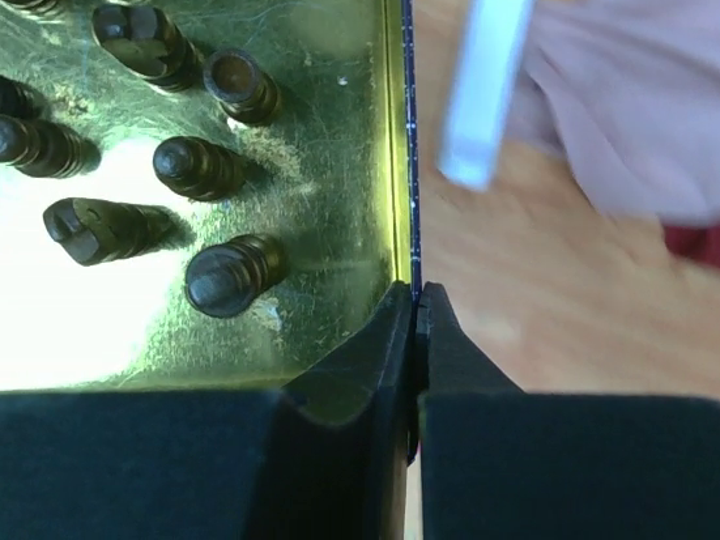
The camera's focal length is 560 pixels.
I'd like to know the width of the dark pawn near (237, 268). Measure in centimeters. Roughly is fine.
Answer:
2 cm
Estimate the camera's range to the dark pawn near (237, 268). Measure in centimeters. Roughly is fine.
Answer:
14 cm
